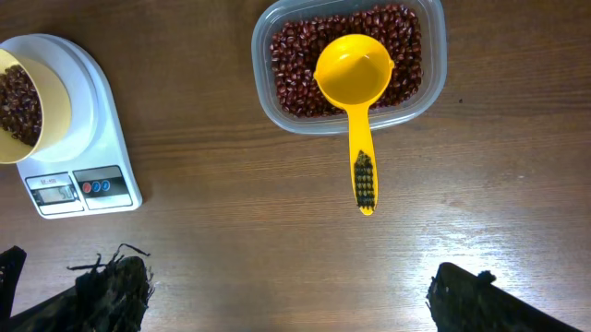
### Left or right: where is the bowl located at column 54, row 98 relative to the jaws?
left

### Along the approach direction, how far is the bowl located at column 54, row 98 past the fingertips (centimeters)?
23.4 cm

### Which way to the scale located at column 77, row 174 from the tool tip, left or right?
left

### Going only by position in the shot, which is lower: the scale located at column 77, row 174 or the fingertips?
the fingertips

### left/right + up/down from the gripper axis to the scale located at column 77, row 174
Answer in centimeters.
27.5 cm left, 9.5 cm down

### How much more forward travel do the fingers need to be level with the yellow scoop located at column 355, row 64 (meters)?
0.214 m

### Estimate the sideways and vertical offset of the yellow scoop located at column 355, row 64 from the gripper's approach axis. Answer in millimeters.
56 mm right, 42 mm up

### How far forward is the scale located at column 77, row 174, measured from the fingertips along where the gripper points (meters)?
0.263 m

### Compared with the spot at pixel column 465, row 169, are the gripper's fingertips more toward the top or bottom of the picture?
bottom

